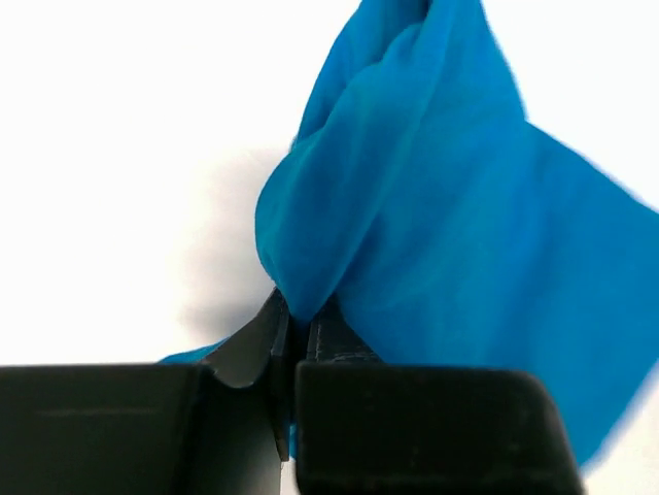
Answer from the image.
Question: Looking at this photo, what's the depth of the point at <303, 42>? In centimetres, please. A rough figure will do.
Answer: 21 cm

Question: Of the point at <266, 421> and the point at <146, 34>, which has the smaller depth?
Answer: the point at <266, 421>

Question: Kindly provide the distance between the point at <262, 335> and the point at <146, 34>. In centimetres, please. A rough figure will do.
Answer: 20 cm

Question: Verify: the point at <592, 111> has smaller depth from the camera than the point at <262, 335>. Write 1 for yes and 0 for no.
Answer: 0

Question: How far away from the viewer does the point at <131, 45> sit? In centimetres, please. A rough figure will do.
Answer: 22 cm

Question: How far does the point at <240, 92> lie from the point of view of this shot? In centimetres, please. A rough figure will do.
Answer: 22 cm

